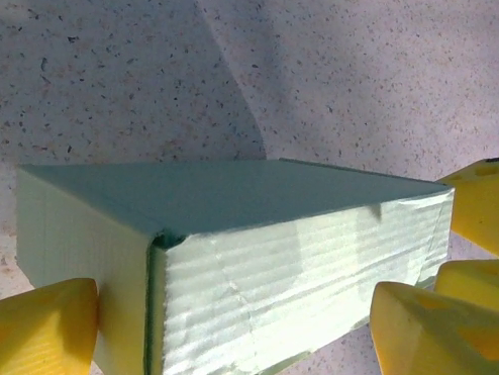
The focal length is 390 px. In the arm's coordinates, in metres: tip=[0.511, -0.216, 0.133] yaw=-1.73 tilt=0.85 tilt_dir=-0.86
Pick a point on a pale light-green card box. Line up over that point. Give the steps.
Pale light-green card box: pixel (291, 280)
Spot straight below the gripper: (235, 302)
Error right in the picture ≈ 0.016 m
Error up in the picture ≈ 0.004 m
Picture right, in the arm's axes = (cos(yaw), sin(yaw)) = (cos(-1.73), sin(-1.73)) = (-0.159, -0.987)
Picture up, in the arm's axes = (-sin(yaw), cos(yaw)) = (0.987, -0.159)
Move = error right * picture right + error up * picture up = 0.016 * (-0.159, -0.987) + 0.004 * (0.987, -0.159) = (0.001, -0.016) m
Target = tip + move = (0.511, -0.216) + (0.001, -0.016) = (0.512, -0.232) m
Length of the move = sqrt(0.001^2 + (-0.016)^2) = 0.016 m
Lined up to begin with (within 0.02 m)? 0.016 < 0.02, so yes
